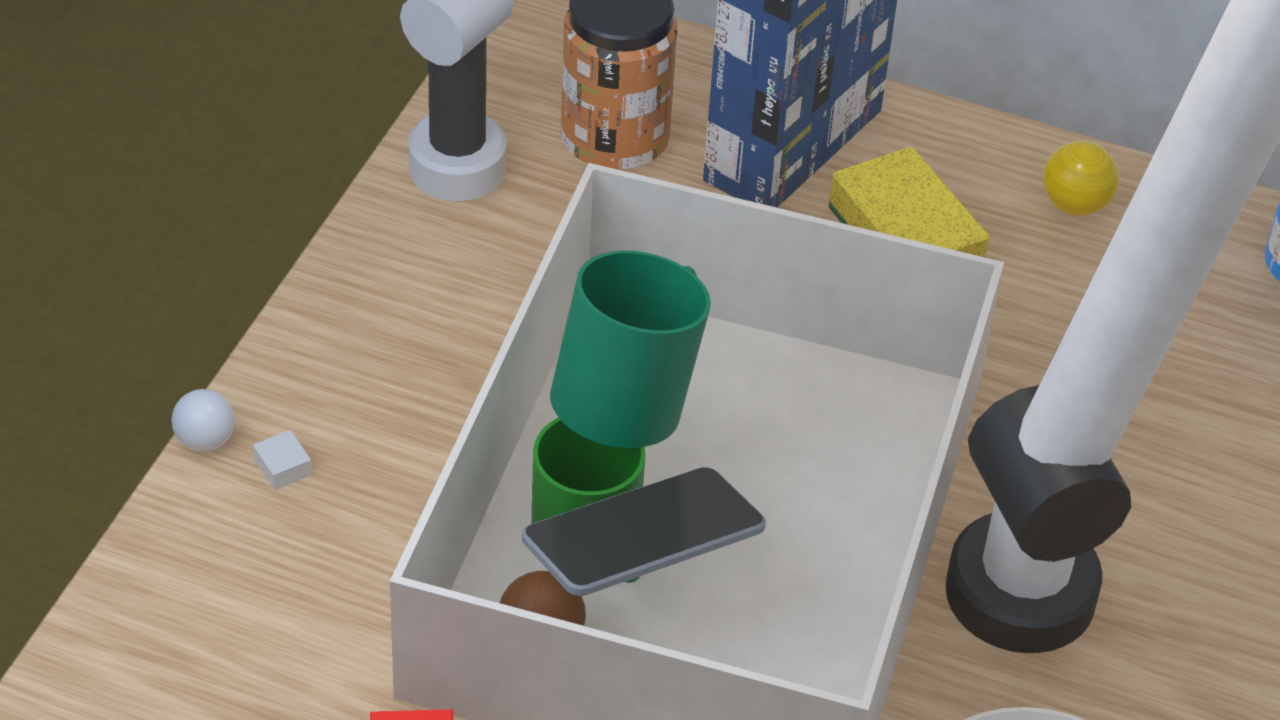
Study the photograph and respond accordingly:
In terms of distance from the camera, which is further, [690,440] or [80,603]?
[690,440]

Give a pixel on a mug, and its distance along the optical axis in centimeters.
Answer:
(623, 362), 173.4 centimeters

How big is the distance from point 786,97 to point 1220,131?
1.719 ft

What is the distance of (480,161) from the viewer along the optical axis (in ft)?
6.717

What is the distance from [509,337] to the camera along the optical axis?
1804 millimetres

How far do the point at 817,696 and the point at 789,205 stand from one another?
56.5 cm

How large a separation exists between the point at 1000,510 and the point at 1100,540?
0.066 m

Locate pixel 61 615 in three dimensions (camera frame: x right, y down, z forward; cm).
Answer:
(-37.7, 16.7, 177.9)

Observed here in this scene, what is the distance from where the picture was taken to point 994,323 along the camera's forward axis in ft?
6.572

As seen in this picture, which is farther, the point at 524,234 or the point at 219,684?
the point at 524,234

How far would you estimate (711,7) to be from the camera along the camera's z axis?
2.462 metres

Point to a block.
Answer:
[282, 459]

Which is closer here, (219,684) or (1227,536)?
(219,684)

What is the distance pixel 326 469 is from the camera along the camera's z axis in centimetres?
187.6

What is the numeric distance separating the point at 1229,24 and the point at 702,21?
1.025 metres

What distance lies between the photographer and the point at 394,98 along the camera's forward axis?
3.303 m

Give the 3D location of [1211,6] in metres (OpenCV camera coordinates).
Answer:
(0.473, -0.293, 2.257)

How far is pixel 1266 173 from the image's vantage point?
235.3 cm

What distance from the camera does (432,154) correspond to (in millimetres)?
2050
